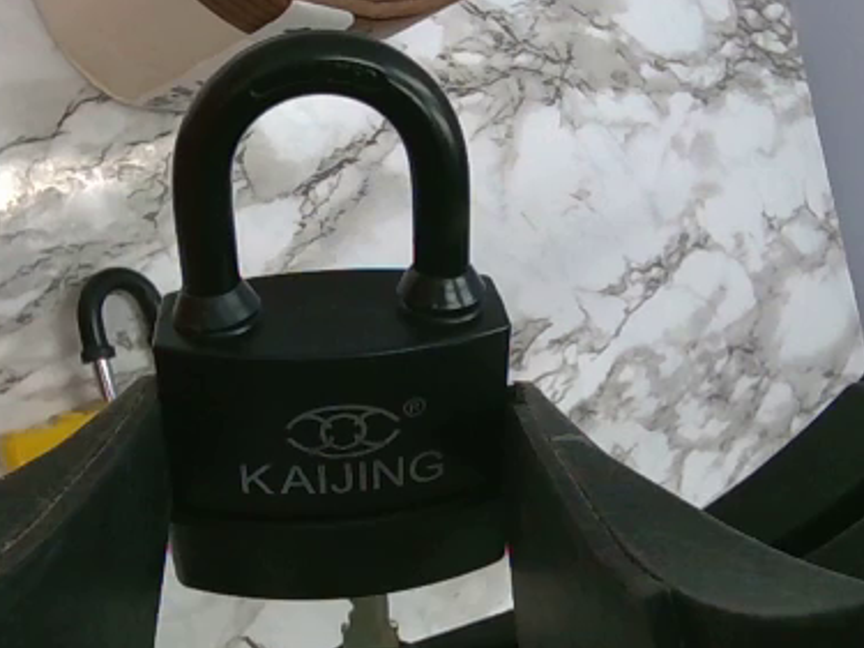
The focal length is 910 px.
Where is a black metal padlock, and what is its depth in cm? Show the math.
Pixel: (332, 397)
Edge pixels: (331, 33), (331, 596)
Apparent size = 596 - 33 = 563 px
Physical size: about 8.3 cm
Depth = focal length * physical size / apparent size = 910 * 8.3 / 563 = 13.4 cm
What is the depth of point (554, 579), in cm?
10.2
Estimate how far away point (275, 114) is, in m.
0.34
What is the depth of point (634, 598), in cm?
7.0
